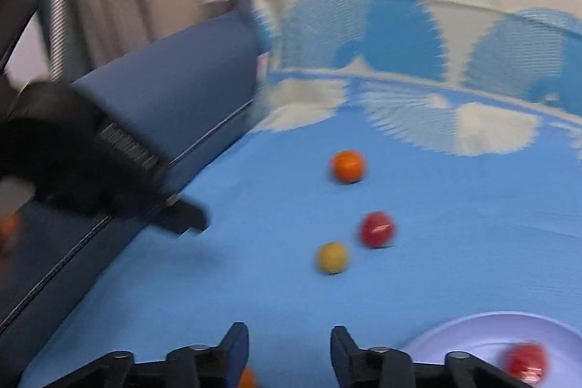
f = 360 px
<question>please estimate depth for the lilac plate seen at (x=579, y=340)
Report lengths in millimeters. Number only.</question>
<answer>184</answer>
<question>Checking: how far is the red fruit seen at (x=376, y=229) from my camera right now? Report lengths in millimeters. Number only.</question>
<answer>309</answer>
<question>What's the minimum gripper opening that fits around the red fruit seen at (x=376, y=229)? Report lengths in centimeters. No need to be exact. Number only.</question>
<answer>3</answer>
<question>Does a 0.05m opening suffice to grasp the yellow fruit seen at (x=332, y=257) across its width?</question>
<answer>yes</answer>
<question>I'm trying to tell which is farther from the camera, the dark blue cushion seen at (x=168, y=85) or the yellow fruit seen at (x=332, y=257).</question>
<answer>dark blue cushion</answer>
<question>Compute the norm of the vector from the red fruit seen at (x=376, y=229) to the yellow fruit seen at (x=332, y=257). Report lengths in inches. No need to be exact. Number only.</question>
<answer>2</answer>
